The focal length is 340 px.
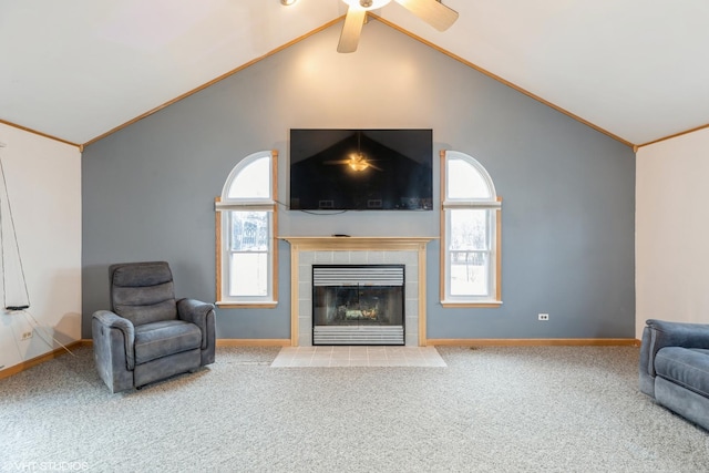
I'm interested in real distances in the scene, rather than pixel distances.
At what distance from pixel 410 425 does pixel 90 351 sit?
12.6 feet

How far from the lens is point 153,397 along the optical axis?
2908 mm

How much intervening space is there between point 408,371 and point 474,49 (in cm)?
363

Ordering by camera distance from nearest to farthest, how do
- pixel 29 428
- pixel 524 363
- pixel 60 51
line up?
pixel 29 428, pixel 60 51, pixel 524 363

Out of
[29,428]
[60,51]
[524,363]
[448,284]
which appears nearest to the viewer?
[29,428]

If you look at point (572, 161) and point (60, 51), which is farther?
point (572, 161)

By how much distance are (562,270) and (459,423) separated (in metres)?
2.73

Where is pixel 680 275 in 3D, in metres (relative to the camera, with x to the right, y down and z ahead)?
(3.56, 0.42, 3.73)

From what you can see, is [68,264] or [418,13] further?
[68,264]

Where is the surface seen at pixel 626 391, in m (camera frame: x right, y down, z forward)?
(2.40, 1.37, 3.01)

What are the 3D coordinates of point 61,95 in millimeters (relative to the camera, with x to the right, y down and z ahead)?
(-2861, -1374, 3332)

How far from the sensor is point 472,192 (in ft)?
14.2

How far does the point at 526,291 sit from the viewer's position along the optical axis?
4270 mm

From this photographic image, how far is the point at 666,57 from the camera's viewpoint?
9.50 ft

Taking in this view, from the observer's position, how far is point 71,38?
111 inches

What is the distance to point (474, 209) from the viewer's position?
170 inches

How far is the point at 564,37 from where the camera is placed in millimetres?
3156

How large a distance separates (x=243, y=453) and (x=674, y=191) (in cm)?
493

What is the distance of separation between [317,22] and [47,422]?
461 centimetres

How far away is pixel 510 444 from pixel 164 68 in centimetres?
461

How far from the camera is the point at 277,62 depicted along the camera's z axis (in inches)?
168

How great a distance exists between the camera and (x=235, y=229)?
4336 mm

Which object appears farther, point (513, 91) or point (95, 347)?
point (513, 91)
